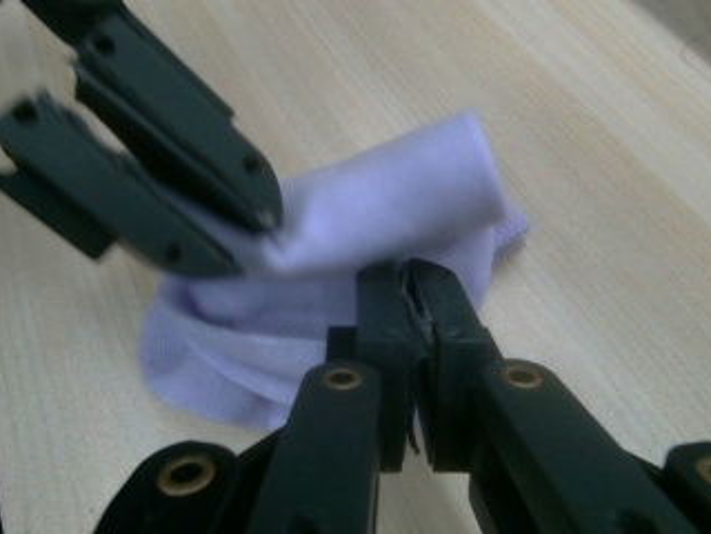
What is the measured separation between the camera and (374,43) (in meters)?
0.17

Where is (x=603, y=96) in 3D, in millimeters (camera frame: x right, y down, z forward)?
(76, -52, 146)

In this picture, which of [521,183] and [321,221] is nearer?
[321,221]

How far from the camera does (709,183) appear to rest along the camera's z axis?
0.431ft

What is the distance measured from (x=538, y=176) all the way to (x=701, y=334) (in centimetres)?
5.7

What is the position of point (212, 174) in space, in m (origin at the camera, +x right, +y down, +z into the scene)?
(-0.024, -0.015, 0.080)

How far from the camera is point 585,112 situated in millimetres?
145

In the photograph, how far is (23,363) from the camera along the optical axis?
0.439ft

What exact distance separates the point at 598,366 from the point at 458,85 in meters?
0.09

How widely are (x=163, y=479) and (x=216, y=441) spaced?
6.7cm

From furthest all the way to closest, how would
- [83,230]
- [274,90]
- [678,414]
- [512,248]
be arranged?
1. [274,90]
2. [512,248]
3. [678,414]
4. [83,230]

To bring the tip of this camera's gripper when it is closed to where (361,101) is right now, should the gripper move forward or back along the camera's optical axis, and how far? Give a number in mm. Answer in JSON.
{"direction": "forward", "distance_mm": 45}

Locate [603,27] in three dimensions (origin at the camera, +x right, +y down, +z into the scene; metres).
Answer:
(0.081, -0.079, 0.157)

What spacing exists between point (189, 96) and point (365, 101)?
3.44 inches

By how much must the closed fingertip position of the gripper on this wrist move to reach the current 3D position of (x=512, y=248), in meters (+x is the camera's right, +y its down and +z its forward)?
(0.033, -0.012, 0.018)

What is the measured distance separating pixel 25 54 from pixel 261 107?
0.10 meters

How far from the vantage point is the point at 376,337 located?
0.06 m

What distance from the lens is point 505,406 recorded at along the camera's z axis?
54mm

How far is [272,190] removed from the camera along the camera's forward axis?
3.13 inches

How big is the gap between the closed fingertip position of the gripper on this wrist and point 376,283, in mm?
35

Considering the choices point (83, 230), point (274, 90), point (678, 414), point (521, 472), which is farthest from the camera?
point (274, 90)

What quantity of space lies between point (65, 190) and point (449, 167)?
56 mm

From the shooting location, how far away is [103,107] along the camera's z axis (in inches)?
3.05

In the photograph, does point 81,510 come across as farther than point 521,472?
Yes

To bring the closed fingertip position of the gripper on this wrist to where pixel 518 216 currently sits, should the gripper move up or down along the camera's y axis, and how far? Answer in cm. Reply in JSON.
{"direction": "up", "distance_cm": 2.0}

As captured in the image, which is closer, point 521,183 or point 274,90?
point 521,183

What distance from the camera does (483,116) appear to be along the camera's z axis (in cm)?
14.9
